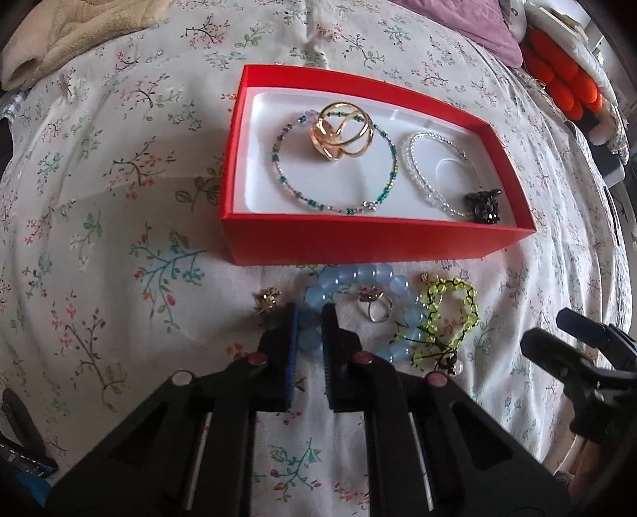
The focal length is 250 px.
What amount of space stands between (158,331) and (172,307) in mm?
15

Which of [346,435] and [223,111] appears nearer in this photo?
[346,435]

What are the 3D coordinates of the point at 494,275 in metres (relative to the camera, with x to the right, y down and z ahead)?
(0.148, 0.019, 0.153)

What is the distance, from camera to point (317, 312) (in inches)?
4.88

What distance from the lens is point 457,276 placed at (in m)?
0.15

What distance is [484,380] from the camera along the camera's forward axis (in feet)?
0.41

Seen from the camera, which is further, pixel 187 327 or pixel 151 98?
pixel 151 98

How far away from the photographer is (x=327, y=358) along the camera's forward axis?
3.28 inches

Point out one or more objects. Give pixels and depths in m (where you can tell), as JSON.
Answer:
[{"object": "floral bedspread", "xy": [100, 247], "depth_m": 0.110}, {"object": "red box", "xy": [358, 243], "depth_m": 0.104}, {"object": "blue bead bracelet", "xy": [360, 278]}]

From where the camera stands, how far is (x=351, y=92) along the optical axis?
12.0cm

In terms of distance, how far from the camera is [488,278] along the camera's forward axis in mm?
152

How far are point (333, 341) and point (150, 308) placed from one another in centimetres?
9.1

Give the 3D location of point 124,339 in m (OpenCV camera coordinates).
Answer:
(-0.099, 0.047, 0.099)

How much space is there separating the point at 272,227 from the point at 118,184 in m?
0.12

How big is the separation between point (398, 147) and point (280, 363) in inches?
4.91

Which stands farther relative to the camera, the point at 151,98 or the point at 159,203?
the point at 151,98

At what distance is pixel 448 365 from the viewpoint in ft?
0.41

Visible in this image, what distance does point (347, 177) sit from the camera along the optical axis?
11.1cm
